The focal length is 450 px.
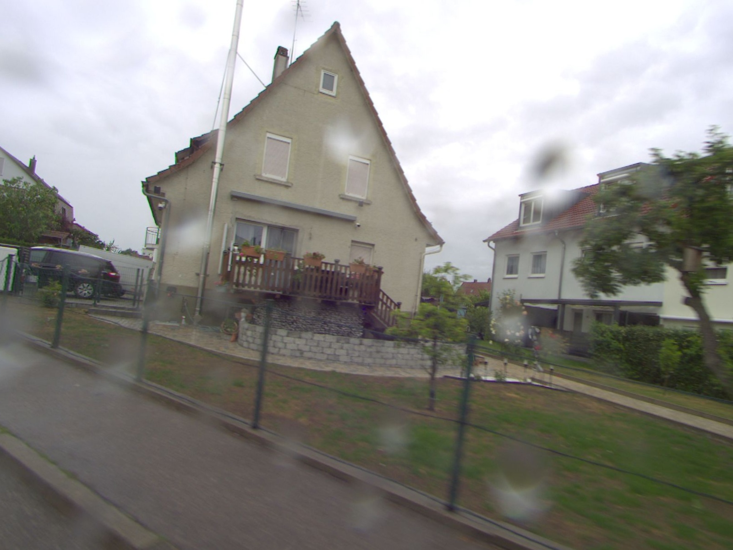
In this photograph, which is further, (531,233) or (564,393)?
(531,233)

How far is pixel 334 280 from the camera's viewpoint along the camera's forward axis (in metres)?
12.2

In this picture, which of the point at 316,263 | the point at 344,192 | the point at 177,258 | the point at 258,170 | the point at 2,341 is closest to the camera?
the point at 2,341

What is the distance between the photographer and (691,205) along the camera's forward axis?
4.96 m

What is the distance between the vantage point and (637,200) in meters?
4.90

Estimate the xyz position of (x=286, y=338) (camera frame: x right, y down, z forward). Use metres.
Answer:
(-1.70, 1.32, 9.75)

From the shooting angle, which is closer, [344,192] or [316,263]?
[316,263]

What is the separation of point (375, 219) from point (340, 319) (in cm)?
439

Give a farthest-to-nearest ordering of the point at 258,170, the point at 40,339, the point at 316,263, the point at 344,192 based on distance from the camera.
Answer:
the point at 344,192 > the point at 258,170 > the point at 316,263 > the point at 40,339

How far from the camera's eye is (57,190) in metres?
37.5

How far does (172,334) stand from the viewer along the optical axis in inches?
433

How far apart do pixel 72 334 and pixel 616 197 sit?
9100 mm

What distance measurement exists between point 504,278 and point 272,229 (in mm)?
14987

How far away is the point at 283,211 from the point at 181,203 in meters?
2.91

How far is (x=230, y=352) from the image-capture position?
957 cm

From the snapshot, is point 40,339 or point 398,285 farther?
point 398,285

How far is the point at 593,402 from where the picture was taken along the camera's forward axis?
8.49m

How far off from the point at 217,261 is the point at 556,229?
50.1ft

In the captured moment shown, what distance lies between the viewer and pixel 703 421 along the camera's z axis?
800 cm

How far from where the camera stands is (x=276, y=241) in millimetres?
14578

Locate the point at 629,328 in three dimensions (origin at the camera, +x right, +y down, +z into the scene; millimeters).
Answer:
(8235, 1610, 13601)

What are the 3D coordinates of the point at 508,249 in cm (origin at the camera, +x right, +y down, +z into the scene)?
(796, -137, 2496)

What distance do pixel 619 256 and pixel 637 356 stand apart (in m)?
9.76
